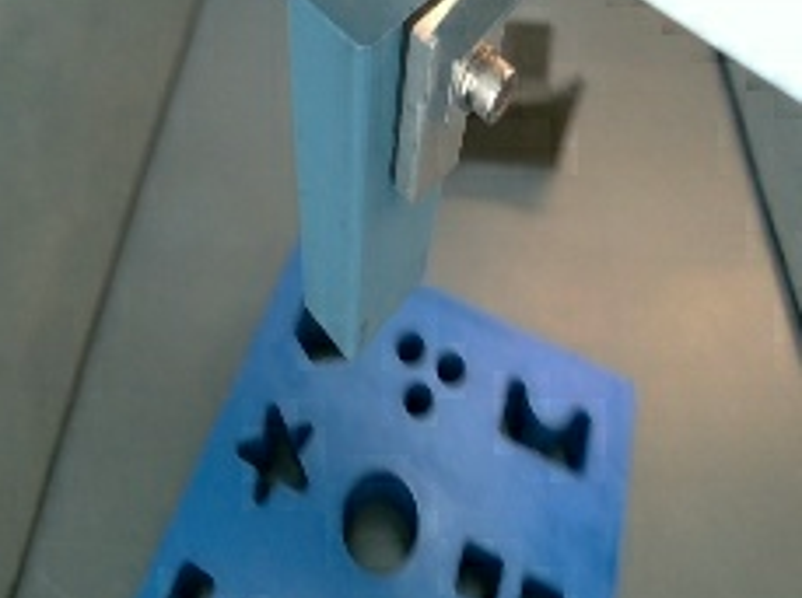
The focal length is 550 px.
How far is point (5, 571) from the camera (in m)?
0.330
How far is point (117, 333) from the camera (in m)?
0.414
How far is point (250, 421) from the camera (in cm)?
32.7
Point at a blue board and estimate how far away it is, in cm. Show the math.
Position in the image: (446, 498)
Opposite edges: (196, 469), (620, 517)
Apparent span = √((620 − 196)² + (517 − 469)²) = 427 px
Real span ≈ 23.7 cm
Distance = focal length × real span / apparent span = 550 × 23.7 / 427 = 30.5 cm
